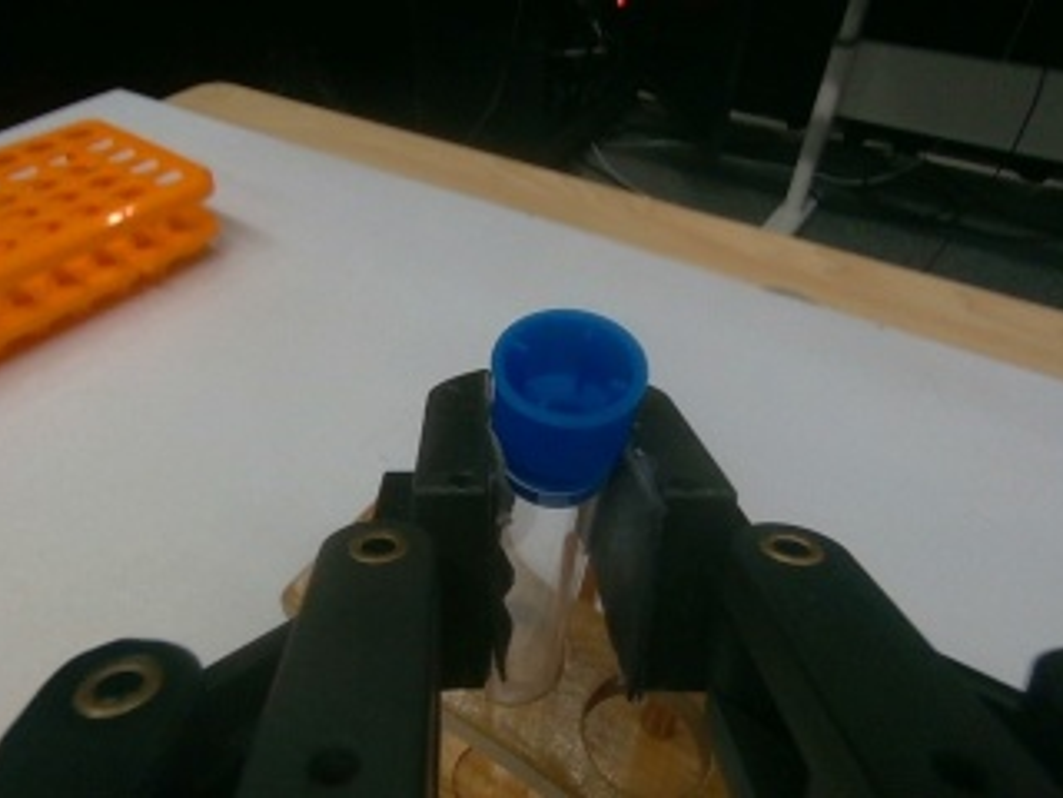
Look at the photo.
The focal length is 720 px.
Estimate the round blue screw cap at pixel (x=566, y=357)'s real width, not how big it looks in the image. Measure in cm. -> 1.5 centimeters.
Let me know the depth of the round blue screw cap at pixel (x=566, y=357). Measure in cm. -> 8.3 centimeters.
Give me a length estimate for the round blue screw cap at pixel (x=566, y=357). Measure in cm. -> 2.3 centimeters.
